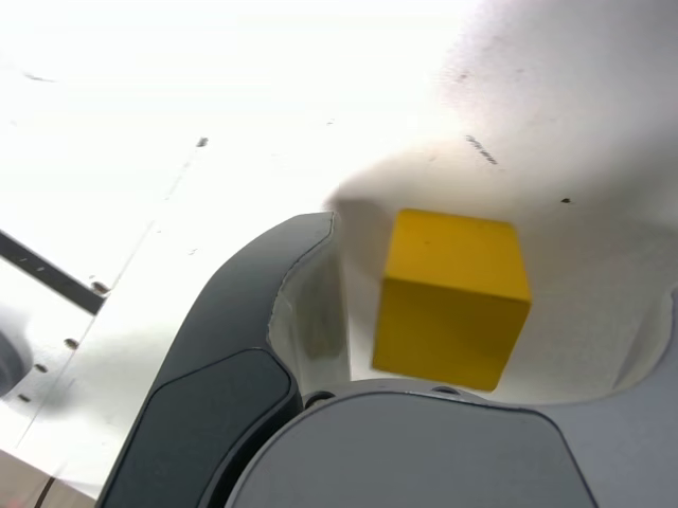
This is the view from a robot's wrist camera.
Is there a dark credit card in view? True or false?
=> False
What's the camera depth reading for the yellow cube (centimetres)?
=> 11.2 centimeters
